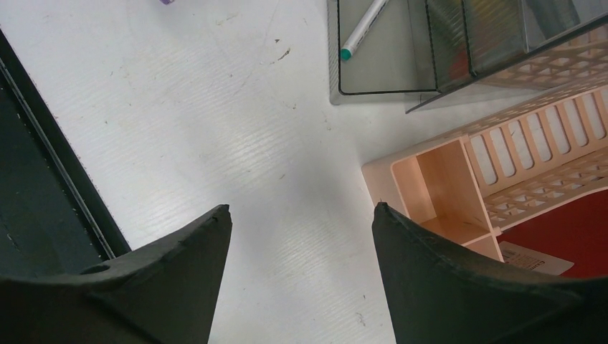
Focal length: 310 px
In the camera's view, should the gripper head right or left to get from the white label at (522, 257) to the teal-capped marker at (353, 42)?

left

Looking from the bottom of the picture upward, is the teal-capped marker at (353, 42) seen earlier than the white label at (522, 257)?

no

If a tag for the gripper must sit beside it facing the teal-capped marker at (353, 42), should it go on the gripper's right or left side?

right

If the peach file rack at (486, 175) were dragged vertically to the bottom of the photo, would the bottom-left quarter contain it?

no

